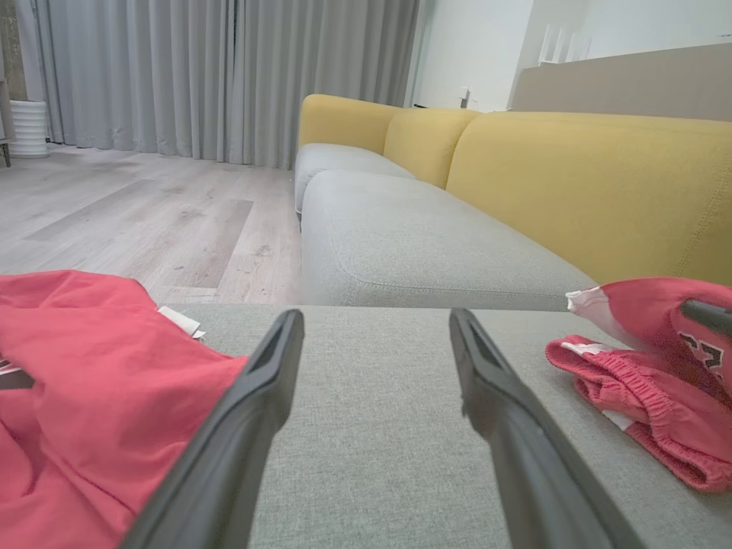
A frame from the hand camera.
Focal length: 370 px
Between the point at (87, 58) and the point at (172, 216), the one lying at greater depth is the point at (87, 58).
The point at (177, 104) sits 3.1 metres from the camera.
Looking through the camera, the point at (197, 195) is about 2.2 metres away.
